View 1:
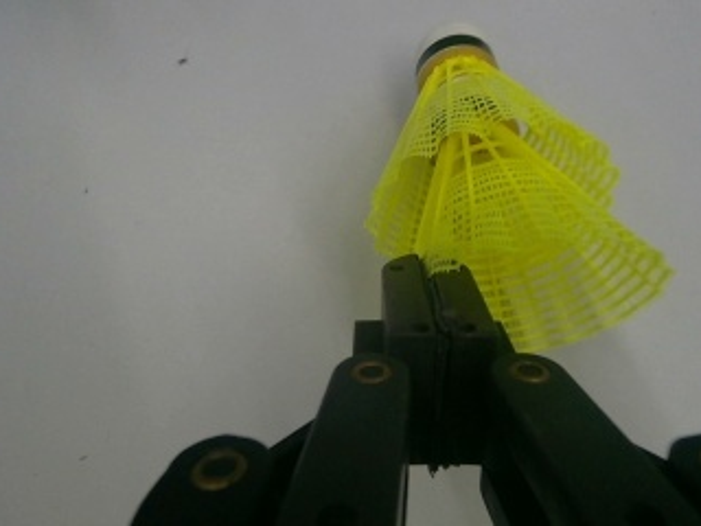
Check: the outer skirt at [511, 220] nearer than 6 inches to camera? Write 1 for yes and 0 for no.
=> 1
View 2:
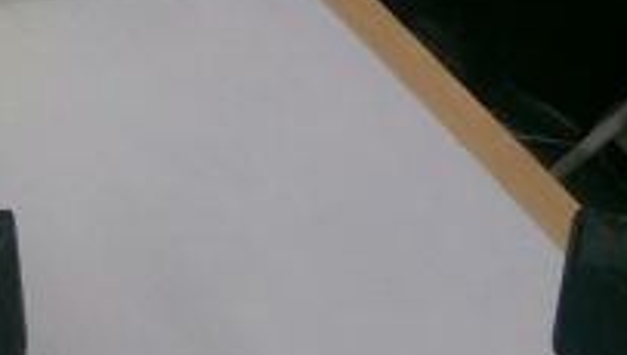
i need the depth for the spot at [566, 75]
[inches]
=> 68.1
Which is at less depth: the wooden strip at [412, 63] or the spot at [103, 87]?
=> spot at [103, 87]
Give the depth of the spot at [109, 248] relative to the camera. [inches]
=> 9.6
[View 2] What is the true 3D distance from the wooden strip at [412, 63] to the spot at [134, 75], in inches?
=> 9.4
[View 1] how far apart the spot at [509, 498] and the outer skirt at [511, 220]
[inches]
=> 2.8
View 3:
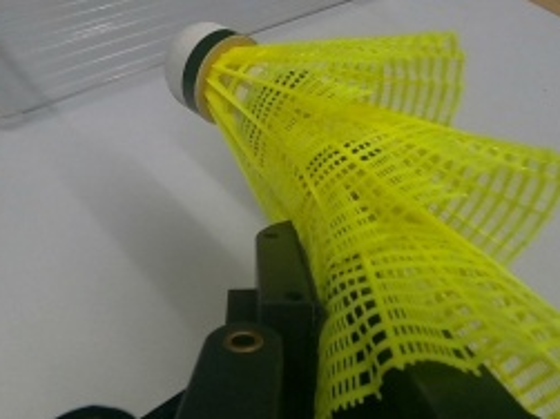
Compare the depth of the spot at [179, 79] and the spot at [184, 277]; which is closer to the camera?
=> spot at [179, 79]
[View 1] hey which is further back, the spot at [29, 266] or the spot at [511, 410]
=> spot at [29, 266]
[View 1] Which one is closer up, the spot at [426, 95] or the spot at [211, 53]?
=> spot at [426, 95]
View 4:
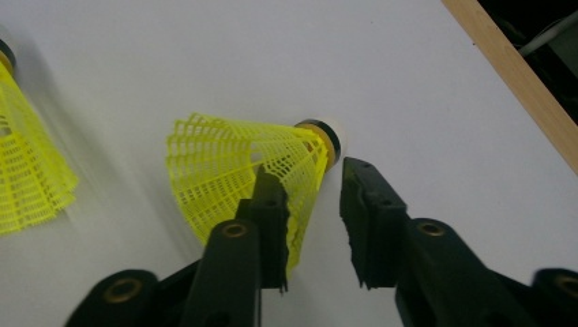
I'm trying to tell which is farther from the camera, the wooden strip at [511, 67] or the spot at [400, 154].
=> wooden strip at [511, 67]
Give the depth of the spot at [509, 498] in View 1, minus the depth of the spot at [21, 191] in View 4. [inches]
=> -1.8
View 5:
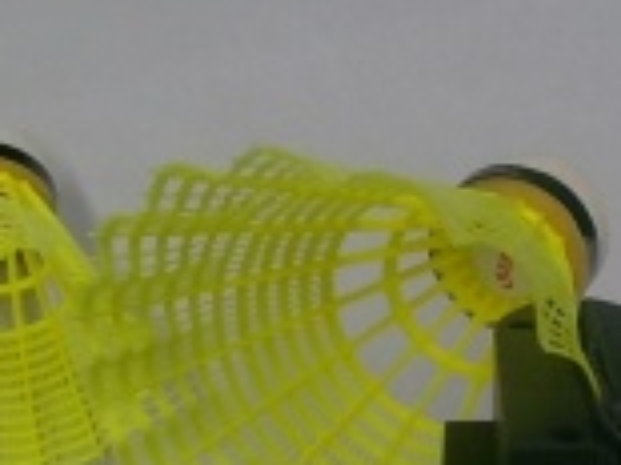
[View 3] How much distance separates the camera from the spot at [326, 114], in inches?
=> 4.2
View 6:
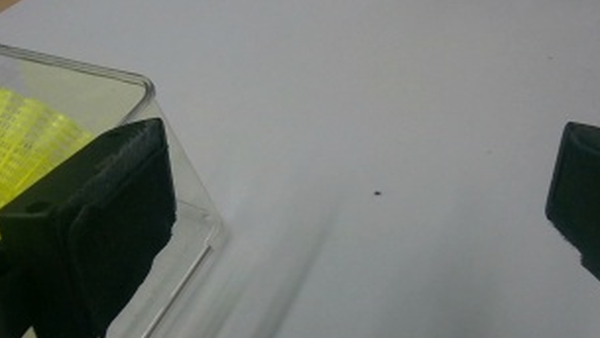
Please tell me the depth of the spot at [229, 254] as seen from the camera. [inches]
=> 7.1
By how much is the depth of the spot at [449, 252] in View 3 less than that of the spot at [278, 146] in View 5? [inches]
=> 6.7
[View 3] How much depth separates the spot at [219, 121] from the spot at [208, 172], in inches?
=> 3.0
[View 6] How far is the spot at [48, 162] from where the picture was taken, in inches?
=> 6.4
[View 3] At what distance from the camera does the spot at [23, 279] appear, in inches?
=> 6.1
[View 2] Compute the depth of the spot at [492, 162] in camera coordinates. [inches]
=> 17.8
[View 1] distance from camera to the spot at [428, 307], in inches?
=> 3.4
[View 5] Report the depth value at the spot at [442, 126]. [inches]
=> 10.4
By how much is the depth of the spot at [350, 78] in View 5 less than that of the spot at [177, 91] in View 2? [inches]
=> 1.8
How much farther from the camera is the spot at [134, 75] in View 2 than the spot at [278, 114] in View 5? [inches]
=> 1.9
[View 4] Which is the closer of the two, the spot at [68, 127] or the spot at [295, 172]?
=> spot at [295, 172]
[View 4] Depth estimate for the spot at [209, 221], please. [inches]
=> 4.3
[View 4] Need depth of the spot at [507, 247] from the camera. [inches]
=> 7.3
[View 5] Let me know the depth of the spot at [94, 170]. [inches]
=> 9.6
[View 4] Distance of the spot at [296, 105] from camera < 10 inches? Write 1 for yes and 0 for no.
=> 1
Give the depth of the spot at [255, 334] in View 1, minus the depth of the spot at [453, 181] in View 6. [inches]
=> -1.6
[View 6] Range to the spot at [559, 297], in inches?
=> 5.6
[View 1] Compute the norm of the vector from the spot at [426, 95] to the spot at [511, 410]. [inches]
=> 3.6
